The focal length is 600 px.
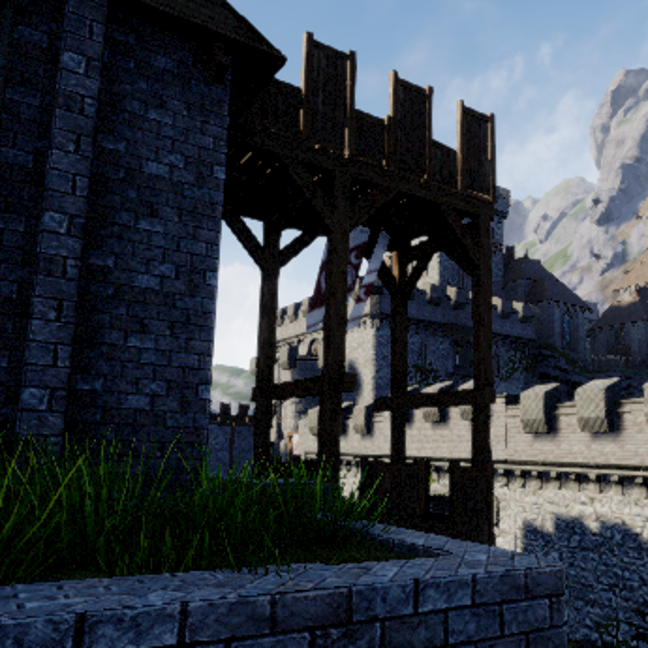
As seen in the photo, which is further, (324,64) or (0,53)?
(324,64)

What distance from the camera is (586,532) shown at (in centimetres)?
2543

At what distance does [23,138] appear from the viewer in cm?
682

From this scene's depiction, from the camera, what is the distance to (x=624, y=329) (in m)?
68.7

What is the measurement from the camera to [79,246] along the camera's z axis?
6.72 metres

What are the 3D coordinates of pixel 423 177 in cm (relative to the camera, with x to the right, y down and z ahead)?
(210, -308, 1290)

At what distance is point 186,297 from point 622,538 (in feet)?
76.2

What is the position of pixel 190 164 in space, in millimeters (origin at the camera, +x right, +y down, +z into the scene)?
(-1782, -2112, 8072)

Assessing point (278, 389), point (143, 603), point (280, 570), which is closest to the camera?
point (143, 603)

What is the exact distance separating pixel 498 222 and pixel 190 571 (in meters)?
71.2

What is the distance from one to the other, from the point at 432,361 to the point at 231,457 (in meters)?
21.6

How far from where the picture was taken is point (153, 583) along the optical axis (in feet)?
9.52

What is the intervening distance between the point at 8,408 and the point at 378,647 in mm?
4917

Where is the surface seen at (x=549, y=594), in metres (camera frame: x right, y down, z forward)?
(1.42, 1.71, 3.74)

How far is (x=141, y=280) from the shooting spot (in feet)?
24.5

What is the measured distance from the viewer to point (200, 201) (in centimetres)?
805

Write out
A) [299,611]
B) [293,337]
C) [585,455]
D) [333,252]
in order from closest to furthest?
1. [299,611]
2. [333,252]
3. [585,455]
4. [293,337]

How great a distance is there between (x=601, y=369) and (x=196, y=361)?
65.2 meters

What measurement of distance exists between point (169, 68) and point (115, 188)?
1.93 m

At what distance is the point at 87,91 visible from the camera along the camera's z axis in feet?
23.2

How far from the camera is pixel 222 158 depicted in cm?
833

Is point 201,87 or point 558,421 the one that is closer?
point 201,87

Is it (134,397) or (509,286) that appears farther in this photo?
(509,286)
